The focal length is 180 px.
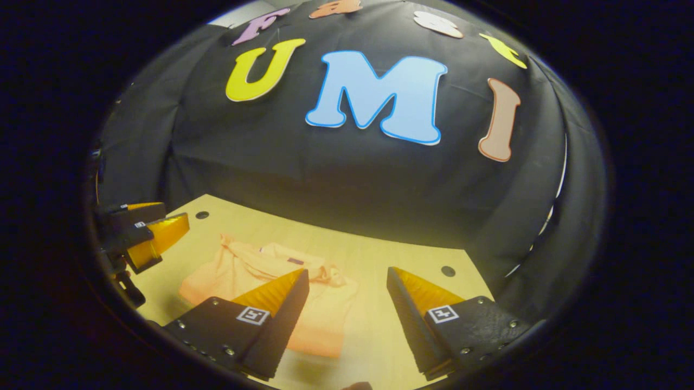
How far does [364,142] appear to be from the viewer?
1.356 feet

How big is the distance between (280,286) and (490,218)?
0.647 meters

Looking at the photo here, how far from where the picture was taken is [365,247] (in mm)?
495

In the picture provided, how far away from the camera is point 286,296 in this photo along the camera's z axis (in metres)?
0.096

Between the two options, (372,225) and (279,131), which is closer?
(279,131)

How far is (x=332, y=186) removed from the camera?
476mm

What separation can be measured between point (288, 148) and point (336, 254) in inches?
13.97

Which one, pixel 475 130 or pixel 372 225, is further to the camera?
pixel 372 225

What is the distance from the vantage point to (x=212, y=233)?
38.3 centimetres

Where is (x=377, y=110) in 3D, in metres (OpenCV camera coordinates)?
(0.073, -0.251, 0.374)

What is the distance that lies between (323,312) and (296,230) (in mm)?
299

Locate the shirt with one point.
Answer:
(320, 325)

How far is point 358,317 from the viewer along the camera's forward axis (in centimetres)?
26.1

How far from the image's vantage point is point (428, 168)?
1.366 feet

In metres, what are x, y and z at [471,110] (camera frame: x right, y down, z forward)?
(0.336, -0.274, 0.317)

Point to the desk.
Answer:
(374, 271)

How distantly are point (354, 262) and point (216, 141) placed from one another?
2.122 ft

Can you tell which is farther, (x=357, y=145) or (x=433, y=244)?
(x=433, y=244)

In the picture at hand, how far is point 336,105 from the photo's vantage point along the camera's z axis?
1.259ft
